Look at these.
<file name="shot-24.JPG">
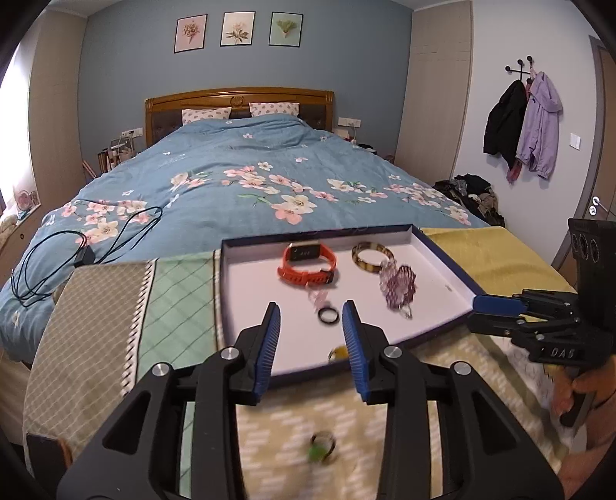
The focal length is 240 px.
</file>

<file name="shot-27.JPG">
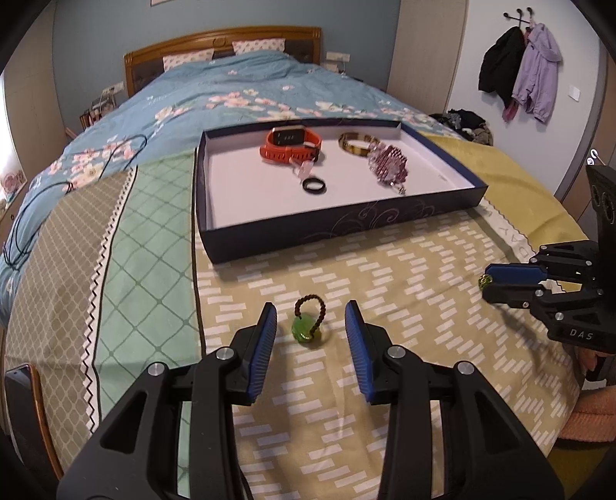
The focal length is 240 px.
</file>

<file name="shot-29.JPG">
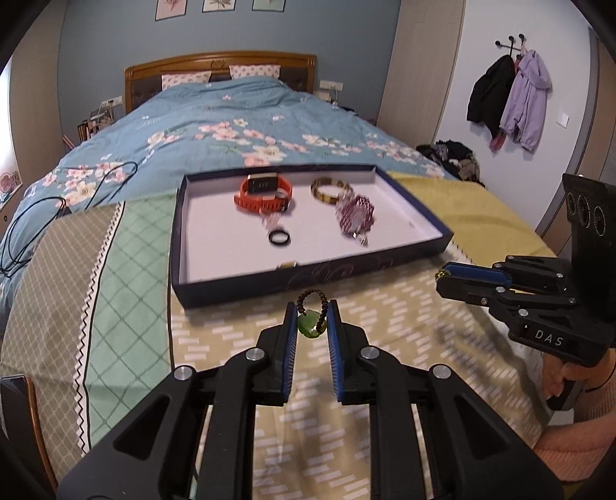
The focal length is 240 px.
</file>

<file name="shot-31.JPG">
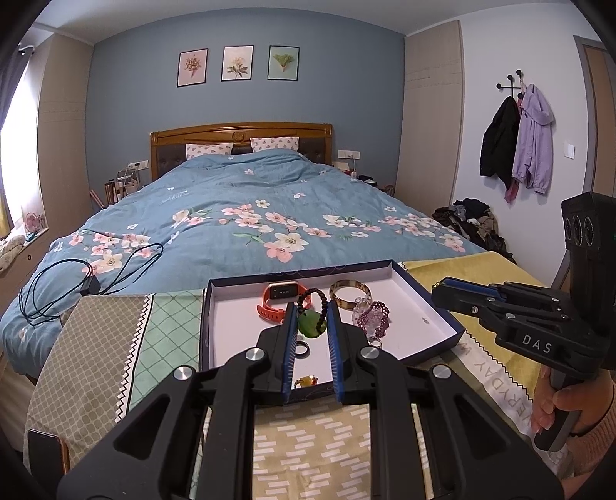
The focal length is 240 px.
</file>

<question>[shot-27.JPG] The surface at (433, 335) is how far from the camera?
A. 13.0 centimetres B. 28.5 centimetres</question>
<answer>A. 13.0 centimetres</answer>
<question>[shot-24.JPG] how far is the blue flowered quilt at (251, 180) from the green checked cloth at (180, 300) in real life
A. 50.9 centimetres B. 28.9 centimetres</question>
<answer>A. 50.9 centimetres</answer>
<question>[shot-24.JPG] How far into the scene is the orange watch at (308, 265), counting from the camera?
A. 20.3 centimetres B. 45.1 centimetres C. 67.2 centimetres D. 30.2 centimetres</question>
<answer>D. 30.2 centimetres</answer>
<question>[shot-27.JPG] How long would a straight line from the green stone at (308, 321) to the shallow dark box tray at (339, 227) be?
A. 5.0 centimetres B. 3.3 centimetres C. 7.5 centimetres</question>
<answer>C. 7.5 centimetres</answer>
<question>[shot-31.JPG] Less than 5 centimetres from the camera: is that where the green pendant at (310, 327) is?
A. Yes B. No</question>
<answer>B. No</answer>
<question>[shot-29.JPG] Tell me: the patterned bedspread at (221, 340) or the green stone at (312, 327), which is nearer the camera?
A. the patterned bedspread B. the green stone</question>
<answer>B. the green stone</answer>
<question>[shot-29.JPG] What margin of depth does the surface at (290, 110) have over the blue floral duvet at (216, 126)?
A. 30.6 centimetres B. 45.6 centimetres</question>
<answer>B. 45.6 centimetres</answer>
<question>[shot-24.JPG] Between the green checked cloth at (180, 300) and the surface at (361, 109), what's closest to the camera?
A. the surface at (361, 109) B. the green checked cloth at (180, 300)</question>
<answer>B. the green checked cloth at (180, 300)</answer>
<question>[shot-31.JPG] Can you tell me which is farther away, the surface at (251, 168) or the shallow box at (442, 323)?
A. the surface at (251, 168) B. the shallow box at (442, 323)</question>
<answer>A. the surface at (251, 168)</answer>
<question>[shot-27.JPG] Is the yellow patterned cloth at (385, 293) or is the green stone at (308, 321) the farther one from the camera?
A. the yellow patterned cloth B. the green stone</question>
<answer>A. the yellow patterned cloth</answer>
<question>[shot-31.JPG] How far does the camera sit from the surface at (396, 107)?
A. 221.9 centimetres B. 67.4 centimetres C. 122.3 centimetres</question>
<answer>A. 221.9 centimetres</answer>
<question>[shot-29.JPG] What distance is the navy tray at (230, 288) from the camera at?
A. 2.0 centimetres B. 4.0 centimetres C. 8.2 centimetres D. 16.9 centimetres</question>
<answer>D. 16.9 centimetres</answer>
